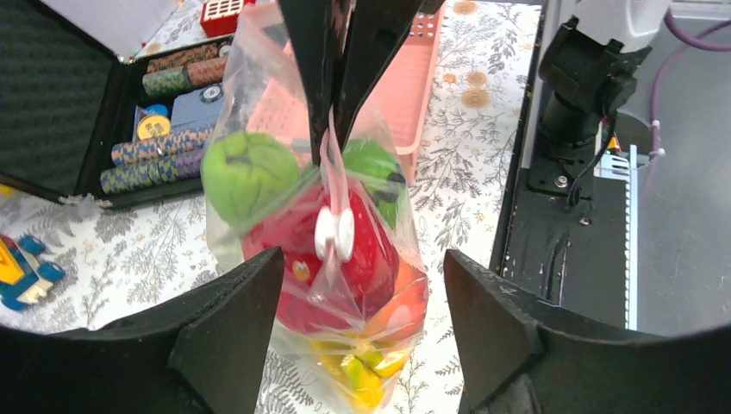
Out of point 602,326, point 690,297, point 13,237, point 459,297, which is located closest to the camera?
point 602,326

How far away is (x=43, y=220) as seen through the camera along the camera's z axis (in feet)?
1.75

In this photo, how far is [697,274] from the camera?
0.37 m

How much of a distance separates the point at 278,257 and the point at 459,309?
0.227 feet

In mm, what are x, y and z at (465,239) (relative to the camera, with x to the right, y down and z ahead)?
(113, 33, 429)

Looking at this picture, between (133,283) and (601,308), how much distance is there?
0.54 metres

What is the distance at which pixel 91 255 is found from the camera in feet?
1.61

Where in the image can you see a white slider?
(334,233)

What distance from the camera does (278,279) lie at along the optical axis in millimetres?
143

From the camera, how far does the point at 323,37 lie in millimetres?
121

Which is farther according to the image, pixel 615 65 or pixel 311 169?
pixel 615 65

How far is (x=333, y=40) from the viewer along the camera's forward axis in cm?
12.4

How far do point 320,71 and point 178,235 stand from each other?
1.417 feet

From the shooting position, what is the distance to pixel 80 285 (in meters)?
0.47

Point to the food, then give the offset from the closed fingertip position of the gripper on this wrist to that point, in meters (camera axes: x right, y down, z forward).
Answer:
(293, 250), offset (-0.032, 0.000, 0.023)

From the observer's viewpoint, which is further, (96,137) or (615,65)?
(96,137)

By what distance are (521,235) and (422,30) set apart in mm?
359

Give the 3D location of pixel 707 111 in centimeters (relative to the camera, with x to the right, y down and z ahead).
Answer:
(43.0, -12.6, 46.4)

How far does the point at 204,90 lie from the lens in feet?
1.91
